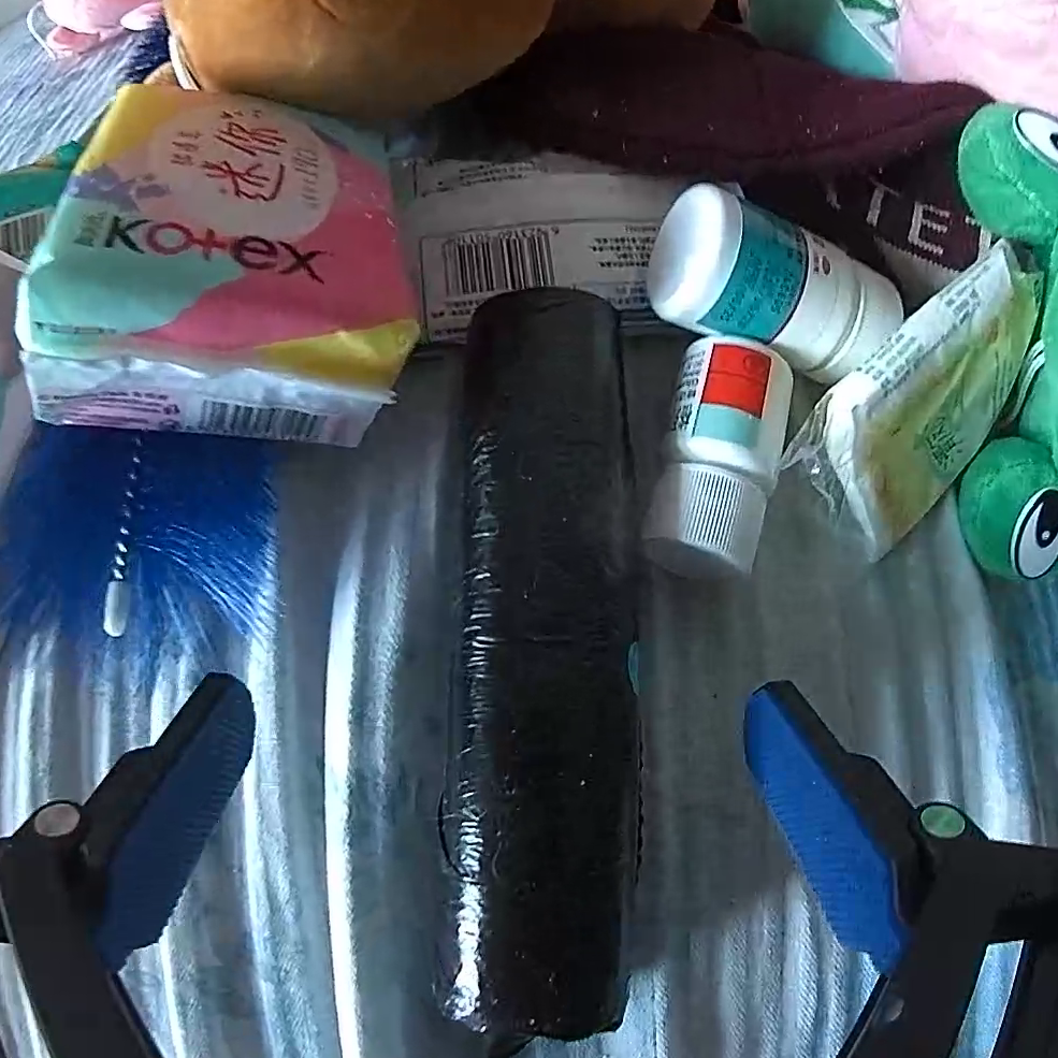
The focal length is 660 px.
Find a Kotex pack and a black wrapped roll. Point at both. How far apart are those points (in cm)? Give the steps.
Kotex pack: pixel (215, 280), depth: about 10.4 cm
Black wrapped roll: pixel (542, 635), depth: about 11.3 cm
Offset in the image plane: about 8.4 cm
Depth offset = 11.3 - 10.4 = 0.9 cm
Total distance = sqrt(offset in the image plane^2 + depth offset^2) = sqrt(8.4^2 + 0.9^2) = 8.4 cm
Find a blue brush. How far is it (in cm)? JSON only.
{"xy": [129, 517], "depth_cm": 13.2}
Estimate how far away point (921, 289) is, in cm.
15.1
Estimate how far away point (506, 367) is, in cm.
13.8
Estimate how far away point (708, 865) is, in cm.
11.8
